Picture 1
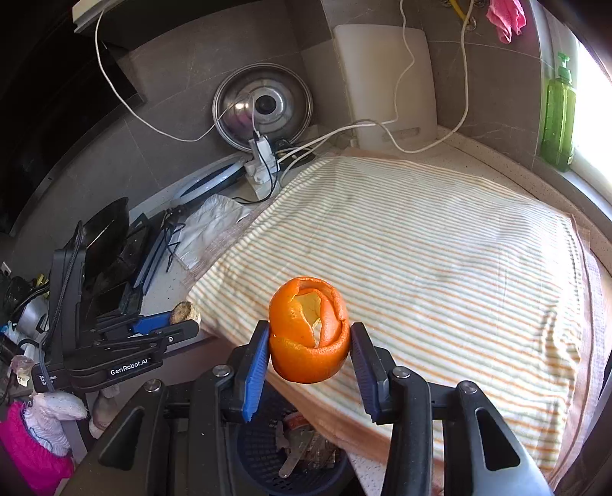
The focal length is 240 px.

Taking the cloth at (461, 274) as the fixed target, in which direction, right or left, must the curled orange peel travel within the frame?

right

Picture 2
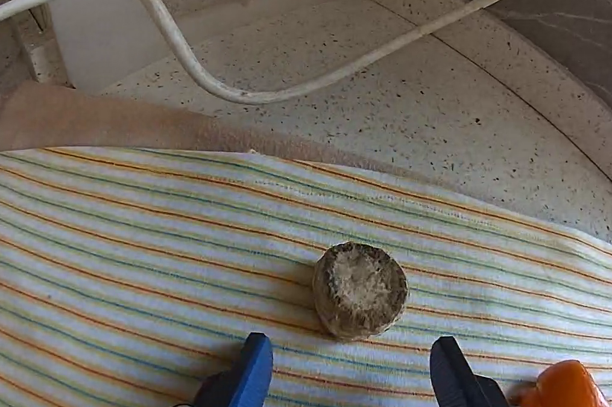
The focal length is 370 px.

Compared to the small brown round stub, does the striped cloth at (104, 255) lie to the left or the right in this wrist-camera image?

left

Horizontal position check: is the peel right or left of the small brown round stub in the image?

right

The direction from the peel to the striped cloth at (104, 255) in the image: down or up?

up

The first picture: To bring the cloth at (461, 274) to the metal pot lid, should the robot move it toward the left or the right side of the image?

left

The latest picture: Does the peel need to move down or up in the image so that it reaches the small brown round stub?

up

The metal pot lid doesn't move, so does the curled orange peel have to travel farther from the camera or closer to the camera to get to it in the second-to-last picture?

farther

